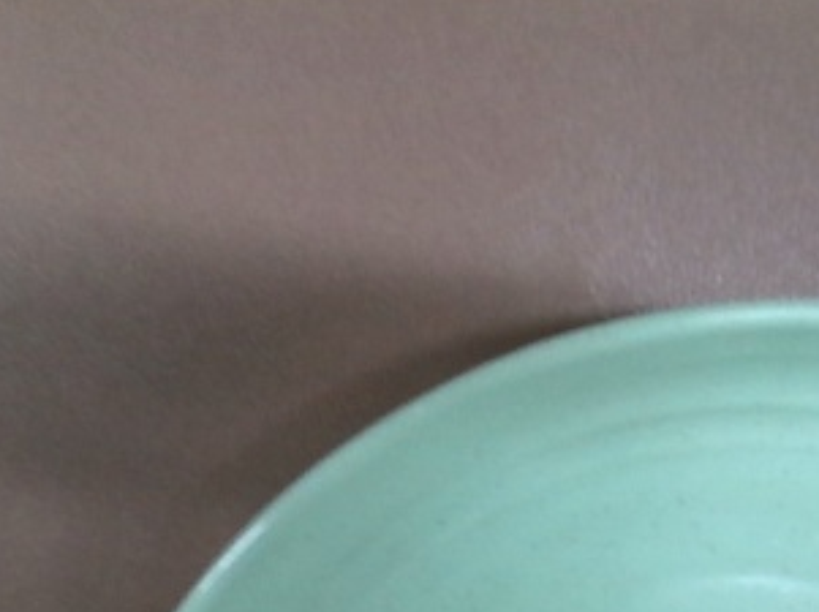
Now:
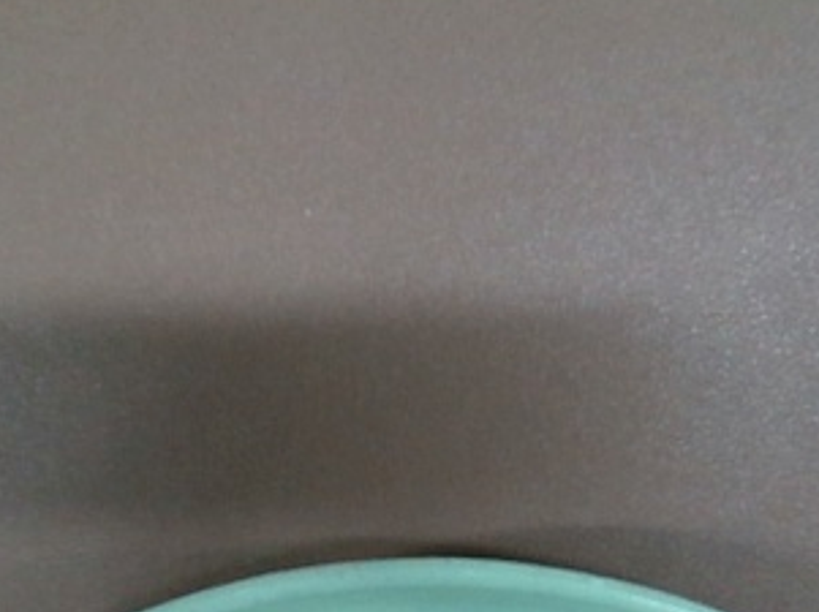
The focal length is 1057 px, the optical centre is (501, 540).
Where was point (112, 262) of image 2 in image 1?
out of view
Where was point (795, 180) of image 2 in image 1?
out of view
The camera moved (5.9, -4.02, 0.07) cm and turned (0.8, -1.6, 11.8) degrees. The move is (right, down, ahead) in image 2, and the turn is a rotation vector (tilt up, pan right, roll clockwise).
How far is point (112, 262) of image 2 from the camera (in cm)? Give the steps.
Match in image 1: out of view, so can't triangulate
Depth ≈ 14.7 cm
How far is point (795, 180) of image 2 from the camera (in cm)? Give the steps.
Match in image 1: out of view, so can't triangulate
Depth ≈ 14.5 cm
